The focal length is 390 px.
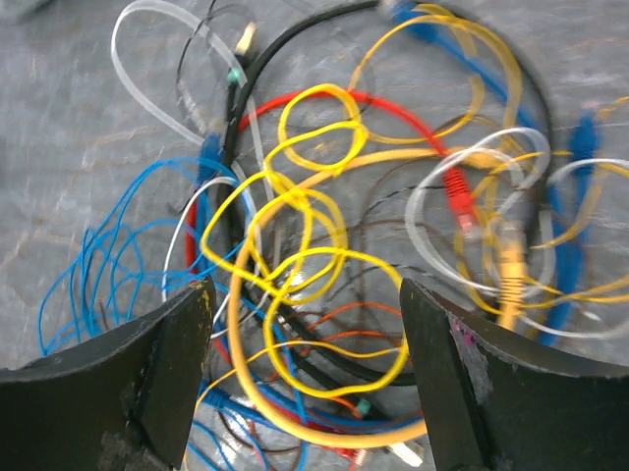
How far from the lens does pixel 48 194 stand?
30.9 centimetres

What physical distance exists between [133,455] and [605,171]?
0.27 m

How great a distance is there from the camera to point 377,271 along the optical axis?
9.38 inches

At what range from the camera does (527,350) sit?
0.260 feet

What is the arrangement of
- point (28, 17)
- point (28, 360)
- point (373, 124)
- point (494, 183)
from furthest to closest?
point (28, 17) > point (28, 360) > point (373, 124) > point (494, 183)

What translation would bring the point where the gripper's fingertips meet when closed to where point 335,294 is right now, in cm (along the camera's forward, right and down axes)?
(9.2, 1.6, 1.6)

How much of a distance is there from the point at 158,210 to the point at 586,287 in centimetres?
27.9

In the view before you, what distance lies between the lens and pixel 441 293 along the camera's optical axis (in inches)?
8.93

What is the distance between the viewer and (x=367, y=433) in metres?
0.20

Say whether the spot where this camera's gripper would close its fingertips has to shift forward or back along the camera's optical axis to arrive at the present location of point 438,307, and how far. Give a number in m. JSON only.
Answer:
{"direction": "back", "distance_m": 0.039}

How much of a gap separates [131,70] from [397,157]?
0.23 m

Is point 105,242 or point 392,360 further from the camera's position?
point 105,242

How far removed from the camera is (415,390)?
218 mm

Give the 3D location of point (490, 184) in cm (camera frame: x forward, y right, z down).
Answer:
(22.9, 10.7, -3.1)

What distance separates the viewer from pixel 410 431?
0.614 feet

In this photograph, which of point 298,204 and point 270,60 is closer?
point 298,204

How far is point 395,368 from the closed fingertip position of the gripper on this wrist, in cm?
8.4

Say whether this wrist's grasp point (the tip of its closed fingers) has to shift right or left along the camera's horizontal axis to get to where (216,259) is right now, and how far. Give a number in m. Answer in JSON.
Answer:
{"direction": "left", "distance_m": 0.052}

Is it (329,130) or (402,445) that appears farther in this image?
(329,130)

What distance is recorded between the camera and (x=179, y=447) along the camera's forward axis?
0.11 m

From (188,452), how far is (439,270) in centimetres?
19.6

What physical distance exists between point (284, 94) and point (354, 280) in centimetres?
14.2

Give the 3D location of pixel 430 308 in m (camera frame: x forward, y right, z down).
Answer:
(0.113, 0.035, 0.021)

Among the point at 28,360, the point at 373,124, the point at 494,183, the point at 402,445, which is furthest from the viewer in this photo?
the point at 28,360

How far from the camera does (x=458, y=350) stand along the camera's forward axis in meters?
0.09

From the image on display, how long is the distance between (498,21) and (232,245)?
23.1cm

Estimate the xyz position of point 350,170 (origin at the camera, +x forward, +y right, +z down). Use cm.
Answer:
(25.4, 2.5, -4.4)
